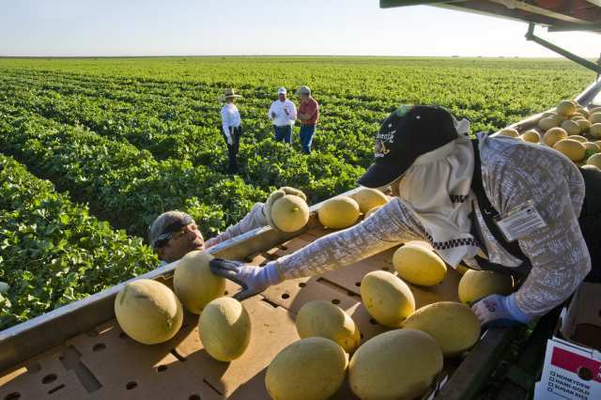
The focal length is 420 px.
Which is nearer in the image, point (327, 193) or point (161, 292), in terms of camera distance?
point (161, 292)

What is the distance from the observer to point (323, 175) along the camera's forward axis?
382 inches

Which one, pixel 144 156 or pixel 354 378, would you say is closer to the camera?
pixel 354 378

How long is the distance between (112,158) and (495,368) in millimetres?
10186

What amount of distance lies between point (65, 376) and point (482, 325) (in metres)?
2.00

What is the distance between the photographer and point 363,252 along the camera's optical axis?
268 centimetres

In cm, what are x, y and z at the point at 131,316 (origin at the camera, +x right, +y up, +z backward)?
(-84, -58, -211)

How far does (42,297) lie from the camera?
4.32 m

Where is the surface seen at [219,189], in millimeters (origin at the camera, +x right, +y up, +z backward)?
(-1563, 208, -8109)

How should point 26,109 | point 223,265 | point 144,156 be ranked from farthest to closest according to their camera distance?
point 26,109 → point 144,156 → point 223,265

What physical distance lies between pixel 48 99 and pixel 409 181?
92.1 ft

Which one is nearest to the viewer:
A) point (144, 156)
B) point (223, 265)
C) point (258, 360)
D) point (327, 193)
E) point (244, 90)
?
point (258, 360)

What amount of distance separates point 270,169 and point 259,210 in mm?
6030

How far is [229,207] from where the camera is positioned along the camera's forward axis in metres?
7.83

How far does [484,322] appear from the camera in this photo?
206 cm

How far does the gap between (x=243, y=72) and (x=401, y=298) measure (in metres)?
53.5

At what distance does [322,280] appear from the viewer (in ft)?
9.28

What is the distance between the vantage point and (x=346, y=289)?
8.92 ft

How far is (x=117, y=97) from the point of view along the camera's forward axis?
27734 millimetres

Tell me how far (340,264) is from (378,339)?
2.86ft

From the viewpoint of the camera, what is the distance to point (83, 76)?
47.5 metres

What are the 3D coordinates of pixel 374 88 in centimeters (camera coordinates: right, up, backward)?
(555, 838, -3173)

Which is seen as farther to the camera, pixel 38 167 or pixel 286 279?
pixel 38 167
